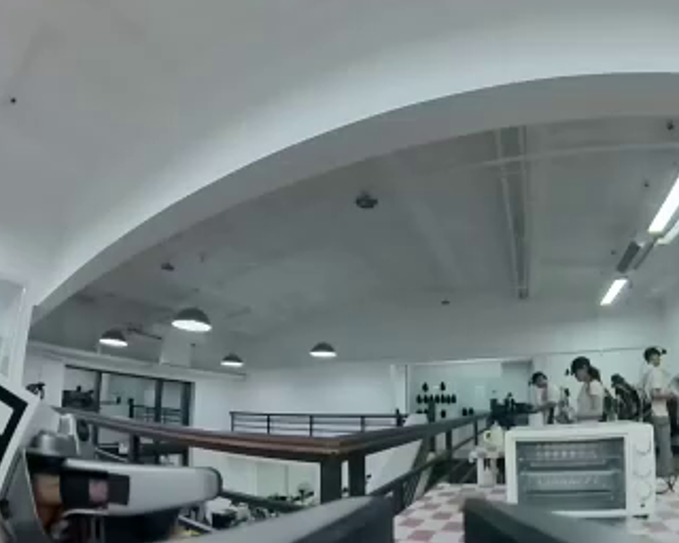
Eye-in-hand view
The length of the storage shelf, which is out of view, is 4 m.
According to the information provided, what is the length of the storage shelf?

It is 4 m.

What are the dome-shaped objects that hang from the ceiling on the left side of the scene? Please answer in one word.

Lamps

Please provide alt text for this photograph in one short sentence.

Several people stand beyond a white toaster oven in a large room with railings and a curved ceiling edge.

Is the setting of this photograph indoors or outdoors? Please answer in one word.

Indoors

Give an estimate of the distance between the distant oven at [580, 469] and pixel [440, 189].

Pixel [440, 189] lies at a distance from the distant oven at [580, 469] of about 3.24 metres.

